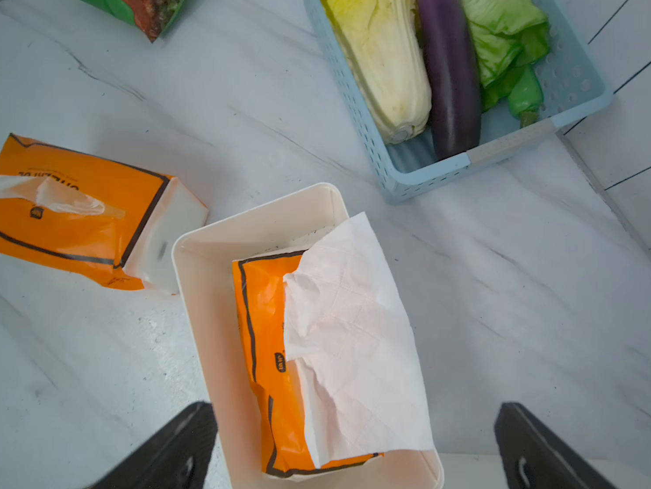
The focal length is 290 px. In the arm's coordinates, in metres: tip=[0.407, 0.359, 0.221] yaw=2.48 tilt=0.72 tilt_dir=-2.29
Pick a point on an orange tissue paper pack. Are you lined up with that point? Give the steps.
Orange tissue paper pack: pixel (265, 343)
Where the gripper would land, going straight down: (350, 374)
Gap right in the image ~ -0.061 m
Gap up in the image ~ 0.017 m
Image right, in the arm's axes = (cos(yaw), sin(yaw)) = (cos(2.48), sin(2.48)) = (-0.789, 0.614)
Image up, in the arm's axes = (-sin(yaw), cos(yaw)) = (-0.614, -0.789)
Move = gap right * image right + gap up * image up = -0.061 * (-0.789, 0.614) + 0.017 * (-0.614, -0.789) = (0.038, -0.051) m
New position = tip + move = (0.407, 0.359) + (0.038, -0.051) = (0.445, 0.308) m
Length of the move = sqrt(0.038**2 + (-0.051)**2) = 0.064 m
Lined up (within 0.02 m)? 0.064 >= 0.02, so no
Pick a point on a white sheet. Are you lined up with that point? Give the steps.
White sheet: pixel (351, 334)
Where the gripper would land, going straight down: (350, 374)
Gap right in the image ~ 0.000 m
Gap up in the image ~ 0.024 m
Image right, in the arm's axes = (cos(yaw), sin(yaw)) = (cos(2.48), sin(2.48)) = (-0.789, 0.614)
Image up, in the arm's axes = (-sin(yaw), cos(yaw)) = (-0.614, -0.789)
Move = gap right * image right + gap up * image up = 0.000 * (-0.789, 0.614) + 0.024 * (-0.614, -0.789) = (-0.015, -0.019) m
New position = tip + move = (0.407, 0.359) + (-0.015, -0.019) = (0.392, 0.340) m
Length of the move = sqrt((-0.015)**2 + (-0.019)**2) = 0.024 m
Lined up (within 0.02 m)? 0.024 >= 0.02, so no
